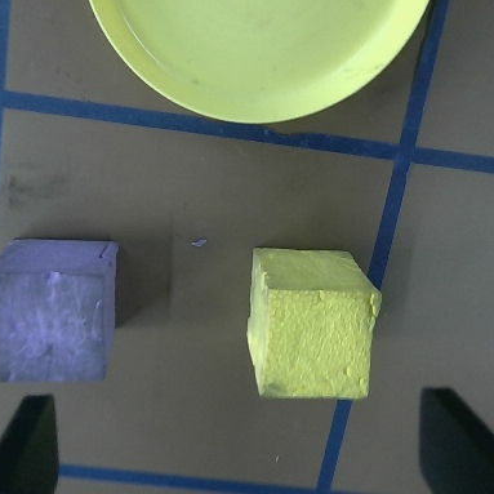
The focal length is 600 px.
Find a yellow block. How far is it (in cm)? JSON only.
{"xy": [314, 321], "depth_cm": 30.4}
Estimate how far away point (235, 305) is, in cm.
36.8
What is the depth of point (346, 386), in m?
0.312
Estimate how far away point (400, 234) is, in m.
0.360
